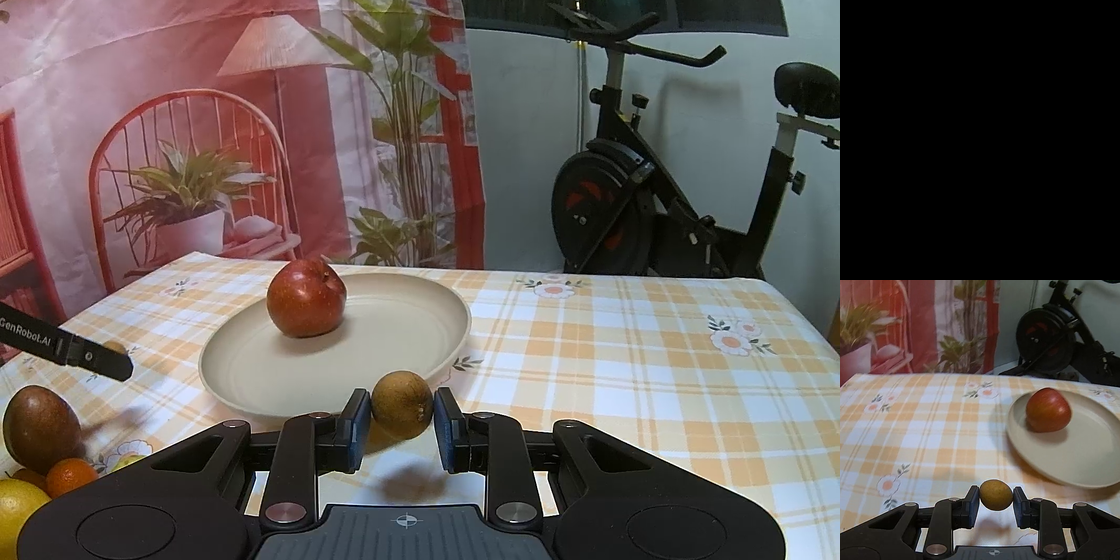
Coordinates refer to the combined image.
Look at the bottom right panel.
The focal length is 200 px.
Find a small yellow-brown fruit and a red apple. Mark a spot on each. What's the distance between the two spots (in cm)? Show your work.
Small yellow-brown fruit: at (996, 495), depth ≈ 14.2 cm
Red apple: at (1048, 410), depth ≈ 24.8 cm
Offset across the image ≈ 10.5 cm
Depth offset = 24.8 − 14.2 = 10.6 cm
Straight-line distance = √(offset across the image² + depth offset²) = √(10.5² + 10.6²) = 14.9 cm
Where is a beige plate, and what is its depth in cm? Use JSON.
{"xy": [1100, 466], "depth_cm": 24.6}
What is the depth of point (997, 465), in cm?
24.4
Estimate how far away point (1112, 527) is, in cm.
7.1
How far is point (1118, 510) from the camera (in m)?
0.202
